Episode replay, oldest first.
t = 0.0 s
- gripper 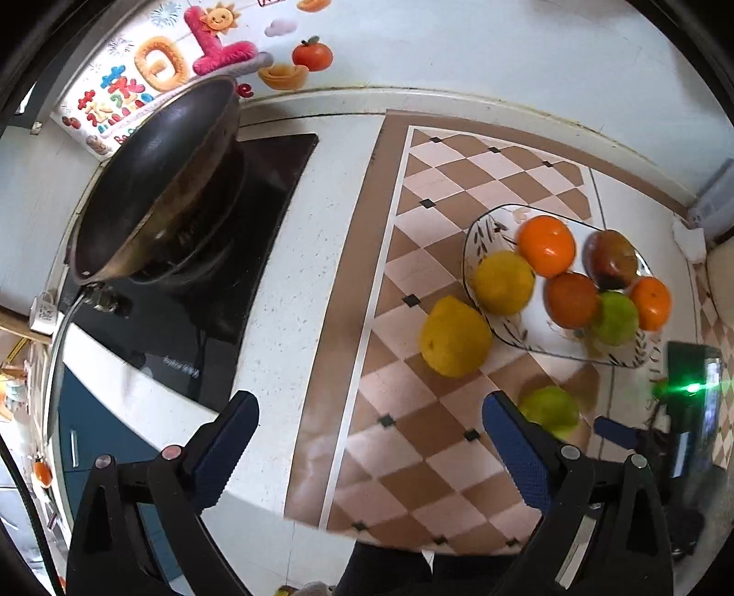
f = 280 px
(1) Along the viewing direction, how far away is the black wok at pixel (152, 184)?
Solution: 30.5 cm from the camera.
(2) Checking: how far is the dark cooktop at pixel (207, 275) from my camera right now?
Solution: Around 31.6 cm.
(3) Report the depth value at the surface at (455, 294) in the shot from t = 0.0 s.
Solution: That's 27.4 cm.
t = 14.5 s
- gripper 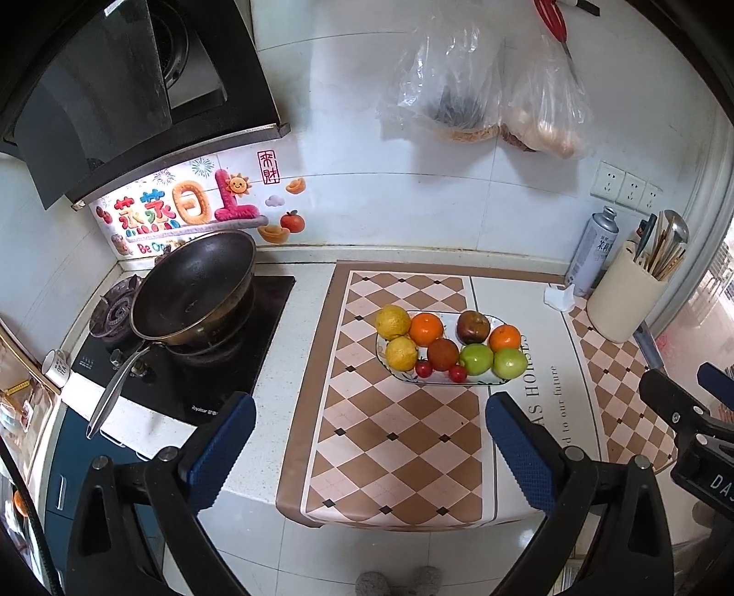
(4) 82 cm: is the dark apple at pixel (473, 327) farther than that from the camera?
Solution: no
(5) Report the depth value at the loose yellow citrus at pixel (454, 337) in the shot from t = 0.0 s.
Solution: 20.6 cm from the camera.
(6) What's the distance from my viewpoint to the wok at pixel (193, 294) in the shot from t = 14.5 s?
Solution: It's roughly 56.2 cm from the lens.
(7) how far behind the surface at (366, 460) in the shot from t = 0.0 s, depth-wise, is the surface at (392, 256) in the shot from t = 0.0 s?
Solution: Depth difference is 5.0 cm.
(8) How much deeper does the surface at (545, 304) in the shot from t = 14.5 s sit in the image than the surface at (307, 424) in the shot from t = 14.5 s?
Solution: by 15.0 cm
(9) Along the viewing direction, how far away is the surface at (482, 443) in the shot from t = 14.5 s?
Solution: Roughly 38.9 cm from the viewpoint.
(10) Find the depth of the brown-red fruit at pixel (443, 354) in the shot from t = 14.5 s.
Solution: Looks like 44.8 cm.
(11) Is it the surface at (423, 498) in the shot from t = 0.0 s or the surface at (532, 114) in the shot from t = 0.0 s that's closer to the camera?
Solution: That's the surface at (423, 498) in the shot from t = 0.0 s.
